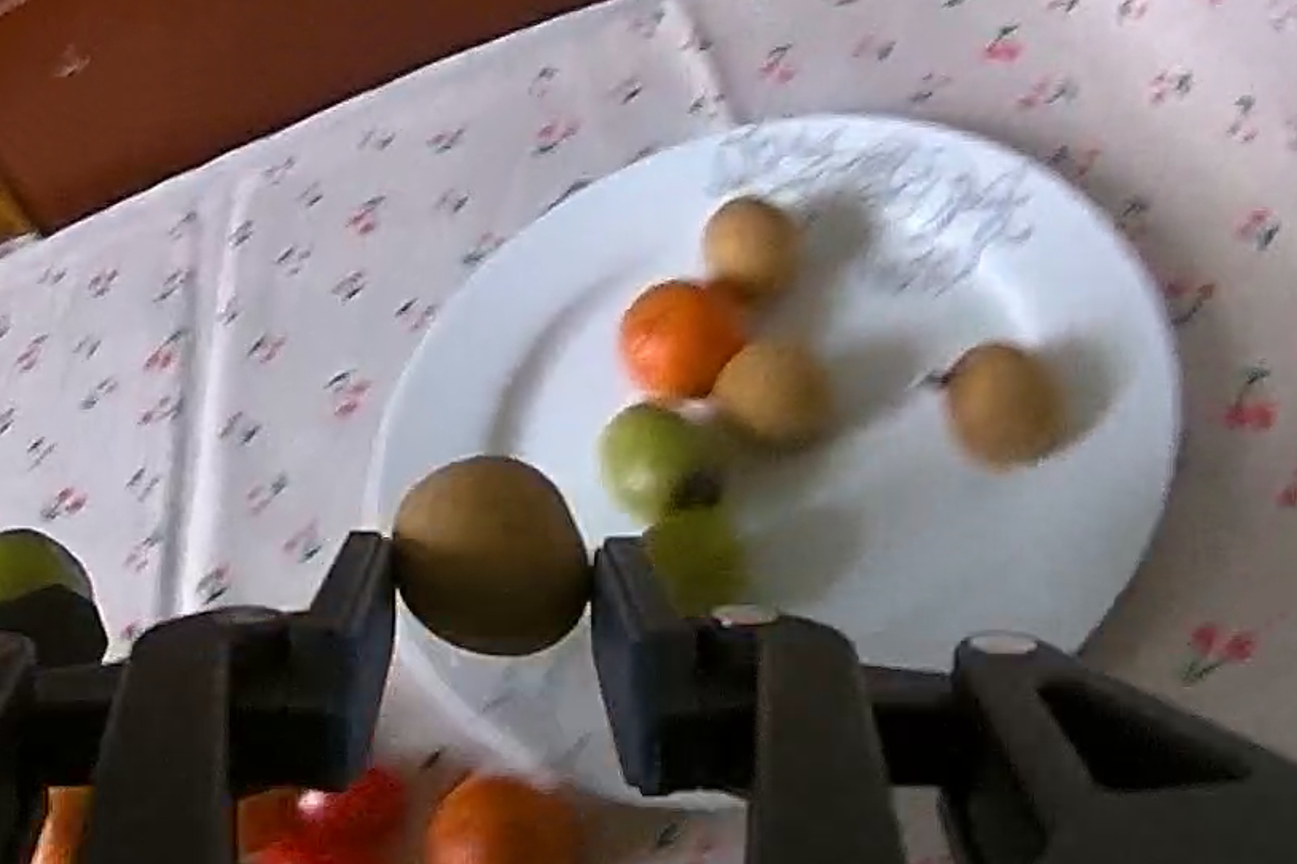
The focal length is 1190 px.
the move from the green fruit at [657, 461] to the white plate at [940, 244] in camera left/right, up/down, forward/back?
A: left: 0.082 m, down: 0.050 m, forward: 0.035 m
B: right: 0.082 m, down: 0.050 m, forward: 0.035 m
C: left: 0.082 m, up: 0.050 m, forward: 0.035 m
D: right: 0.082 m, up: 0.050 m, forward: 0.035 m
D
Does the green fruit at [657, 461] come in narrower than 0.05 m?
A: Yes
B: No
A
